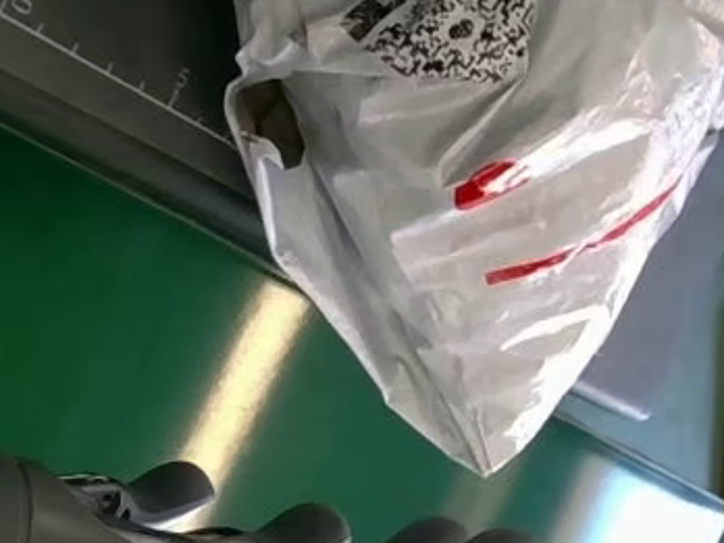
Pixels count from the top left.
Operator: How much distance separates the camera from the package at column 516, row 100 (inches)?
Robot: Around 9.0 in
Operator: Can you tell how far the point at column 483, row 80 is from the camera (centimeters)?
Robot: Around 22.5 cm
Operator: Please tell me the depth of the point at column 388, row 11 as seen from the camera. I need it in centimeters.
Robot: Around 22.3 cm
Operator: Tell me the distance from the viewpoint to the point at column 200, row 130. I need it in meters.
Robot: Around 0.277 m
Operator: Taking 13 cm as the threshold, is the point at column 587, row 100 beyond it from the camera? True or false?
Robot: True
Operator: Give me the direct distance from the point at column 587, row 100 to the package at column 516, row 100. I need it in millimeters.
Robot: Around 17 mm
